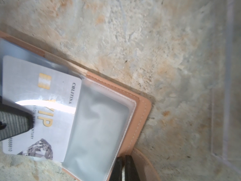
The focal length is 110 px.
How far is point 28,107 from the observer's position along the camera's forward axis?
98mm

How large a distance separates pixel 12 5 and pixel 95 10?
0.291 feet

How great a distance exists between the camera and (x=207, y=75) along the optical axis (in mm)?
74

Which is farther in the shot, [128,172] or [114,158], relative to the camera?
[114,158]

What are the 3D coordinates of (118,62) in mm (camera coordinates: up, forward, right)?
(21, 91, -2)

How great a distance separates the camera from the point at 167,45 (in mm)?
79

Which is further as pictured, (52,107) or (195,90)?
(52,107)

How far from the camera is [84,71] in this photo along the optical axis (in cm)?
9.6

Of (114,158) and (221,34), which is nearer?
(221,34)

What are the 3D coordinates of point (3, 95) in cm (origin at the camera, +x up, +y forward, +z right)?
(-0.4, 9.6, -9.9)

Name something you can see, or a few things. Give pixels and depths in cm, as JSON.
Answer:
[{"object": "pale credit card", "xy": [44, 96], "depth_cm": 9.6}, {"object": "tan card holder", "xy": [143, 103], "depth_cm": 8.5}]

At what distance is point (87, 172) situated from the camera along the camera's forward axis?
0.109 metres

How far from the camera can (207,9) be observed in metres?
0.071

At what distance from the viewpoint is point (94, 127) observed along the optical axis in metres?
0.098

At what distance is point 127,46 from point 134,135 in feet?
0.218

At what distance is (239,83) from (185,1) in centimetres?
6.1

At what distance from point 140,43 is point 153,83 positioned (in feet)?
0.097

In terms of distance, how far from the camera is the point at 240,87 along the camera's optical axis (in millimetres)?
69
